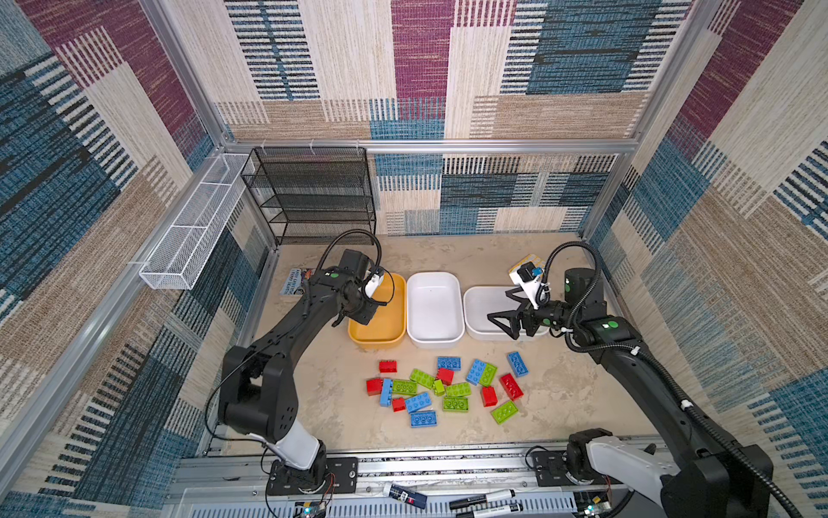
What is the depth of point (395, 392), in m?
0.856
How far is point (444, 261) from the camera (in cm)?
117.2
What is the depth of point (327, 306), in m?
0.588
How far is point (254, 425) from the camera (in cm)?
44.5
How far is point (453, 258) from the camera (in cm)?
117.3
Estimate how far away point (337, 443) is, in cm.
79.2
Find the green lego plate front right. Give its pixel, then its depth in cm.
(506, 411), 83.0 cm
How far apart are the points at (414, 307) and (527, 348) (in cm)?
35.6
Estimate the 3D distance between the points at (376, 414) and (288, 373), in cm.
44.3
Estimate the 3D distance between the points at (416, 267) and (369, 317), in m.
0.396
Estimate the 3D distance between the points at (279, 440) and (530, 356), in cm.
68.7
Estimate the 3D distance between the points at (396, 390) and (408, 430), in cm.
10.3
